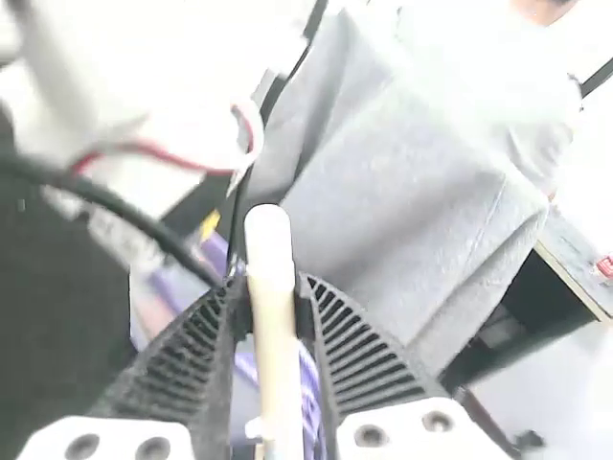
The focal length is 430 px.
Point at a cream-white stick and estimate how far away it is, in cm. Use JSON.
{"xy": [273, 327], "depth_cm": 12.7}
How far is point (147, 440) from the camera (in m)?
0.070
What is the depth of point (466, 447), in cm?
7.2
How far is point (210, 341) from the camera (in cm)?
10.1
